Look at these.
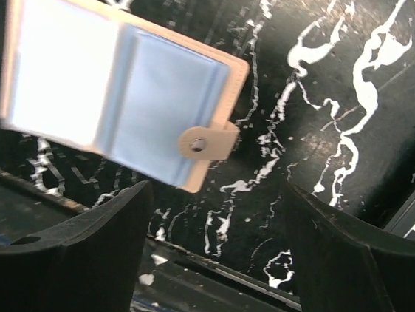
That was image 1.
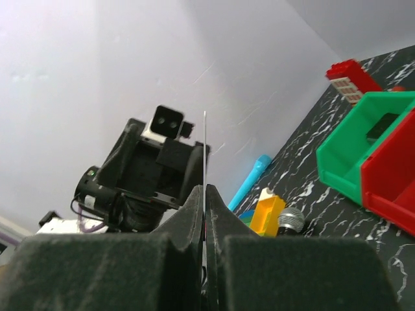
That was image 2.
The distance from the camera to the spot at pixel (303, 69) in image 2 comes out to 0.809 m.
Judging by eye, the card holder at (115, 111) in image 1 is 0.206 m from the camera.
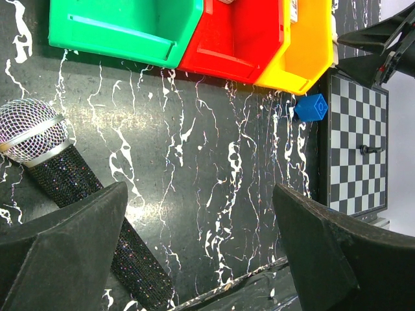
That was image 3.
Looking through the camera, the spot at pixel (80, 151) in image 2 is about 0.754 m away.
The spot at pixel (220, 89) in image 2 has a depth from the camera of 0.783 m.
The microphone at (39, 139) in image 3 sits 0.184 m from the camera.
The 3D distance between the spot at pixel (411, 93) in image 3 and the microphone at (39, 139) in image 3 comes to 0.845 m.
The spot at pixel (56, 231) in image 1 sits 0.086 m from the camera.
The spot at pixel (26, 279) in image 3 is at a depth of 0.064 m.
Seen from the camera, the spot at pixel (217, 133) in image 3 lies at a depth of 0.349 m.
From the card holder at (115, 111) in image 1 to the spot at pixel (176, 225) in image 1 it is 0.104 m.
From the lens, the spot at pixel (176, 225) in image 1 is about 0.243 m away.
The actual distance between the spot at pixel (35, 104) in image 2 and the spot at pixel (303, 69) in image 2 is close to 0.813 m.
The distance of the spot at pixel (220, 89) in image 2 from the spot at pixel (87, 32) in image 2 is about 0.407 m.
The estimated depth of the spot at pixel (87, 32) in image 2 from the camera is 0.700 m.
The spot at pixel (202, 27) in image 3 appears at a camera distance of 0.248 m.
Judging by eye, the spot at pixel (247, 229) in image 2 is 0.081 m from the camera.
